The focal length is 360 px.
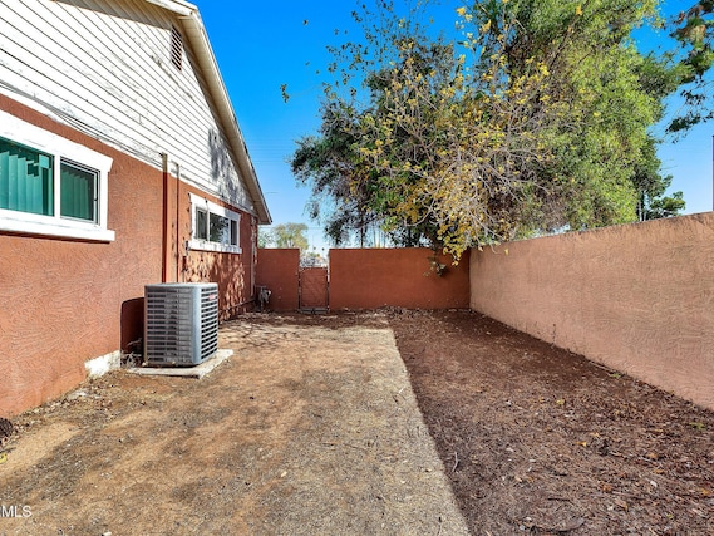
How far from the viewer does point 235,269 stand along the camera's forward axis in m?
9.01

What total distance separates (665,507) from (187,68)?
27.0ft

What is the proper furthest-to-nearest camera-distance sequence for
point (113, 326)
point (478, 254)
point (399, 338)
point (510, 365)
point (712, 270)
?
point (478, 254), point (399, 338), point (510, 365), point (113, 326), point (712, 270)

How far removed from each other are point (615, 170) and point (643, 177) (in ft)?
19.6

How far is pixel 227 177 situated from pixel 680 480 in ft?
28.9

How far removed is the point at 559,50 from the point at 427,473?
1014 cm

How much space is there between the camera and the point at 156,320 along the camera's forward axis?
4.39 m

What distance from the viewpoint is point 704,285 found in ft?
11.4

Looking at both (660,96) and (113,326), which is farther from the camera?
(660,96)

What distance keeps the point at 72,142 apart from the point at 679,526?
5653 mm

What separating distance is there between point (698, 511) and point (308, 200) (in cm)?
1178

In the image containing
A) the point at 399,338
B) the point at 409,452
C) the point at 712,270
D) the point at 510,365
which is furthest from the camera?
the point at 399,338

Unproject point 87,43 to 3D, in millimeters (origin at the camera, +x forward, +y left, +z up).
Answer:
(4041, 3098, 2574)

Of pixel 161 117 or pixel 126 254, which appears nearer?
pixel 126 254

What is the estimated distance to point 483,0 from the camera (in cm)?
935

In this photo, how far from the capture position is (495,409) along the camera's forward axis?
3577mm

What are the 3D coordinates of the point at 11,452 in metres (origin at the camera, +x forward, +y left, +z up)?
(2.50, 2.48, -1.32)

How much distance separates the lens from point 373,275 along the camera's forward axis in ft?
37.3

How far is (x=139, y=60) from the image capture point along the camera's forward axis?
5061 millimetres

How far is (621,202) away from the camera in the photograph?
31.2 feet

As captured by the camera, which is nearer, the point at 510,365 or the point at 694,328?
the point at 694,328

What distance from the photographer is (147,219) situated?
5.15 m

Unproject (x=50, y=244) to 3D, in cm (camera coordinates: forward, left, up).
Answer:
(339, 296, 23)
